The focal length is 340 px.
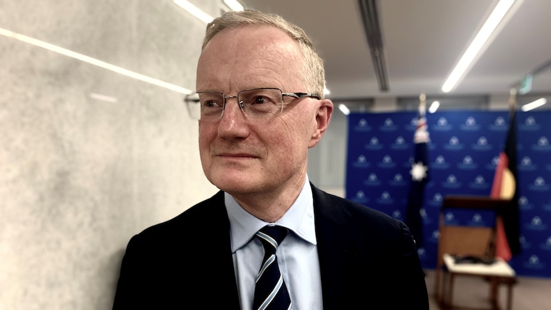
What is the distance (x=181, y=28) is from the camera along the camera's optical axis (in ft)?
3.52

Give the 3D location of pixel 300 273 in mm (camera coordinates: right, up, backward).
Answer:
(62, -290, -831)

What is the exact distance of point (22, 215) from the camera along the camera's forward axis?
0.62 meters

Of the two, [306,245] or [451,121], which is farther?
[451,121]

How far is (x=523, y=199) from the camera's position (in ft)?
15.8

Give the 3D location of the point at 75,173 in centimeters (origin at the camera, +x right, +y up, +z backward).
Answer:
(-42, -4, -71)

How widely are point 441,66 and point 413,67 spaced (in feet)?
1.20

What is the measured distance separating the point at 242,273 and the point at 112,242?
0.32 metres

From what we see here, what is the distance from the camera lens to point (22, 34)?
0.60 meters

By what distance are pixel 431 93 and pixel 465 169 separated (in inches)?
81.9

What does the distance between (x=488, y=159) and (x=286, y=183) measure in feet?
16.8

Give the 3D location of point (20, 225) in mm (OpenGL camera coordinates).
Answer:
(-460, -127, -615)

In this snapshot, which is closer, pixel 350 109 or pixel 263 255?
pixel 263 255

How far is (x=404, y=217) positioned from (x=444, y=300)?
1379 millimetres

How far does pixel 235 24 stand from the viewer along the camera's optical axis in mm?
767

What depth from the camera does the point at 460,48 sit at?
13.4 feet

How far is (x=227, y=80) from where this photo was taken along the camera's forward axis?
2.37 feet

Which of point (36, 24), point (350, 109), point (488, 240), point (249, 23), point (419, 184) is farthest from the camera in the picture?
point (350, 109)

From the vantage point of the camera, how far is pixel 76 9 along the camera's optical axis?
699 millimetres

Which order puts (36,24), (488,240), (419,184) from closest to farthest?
(36,24)
(488,240)
(419,184)

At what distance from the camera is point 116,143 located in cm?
82

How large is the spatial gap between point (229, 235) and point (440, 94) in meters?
6.86
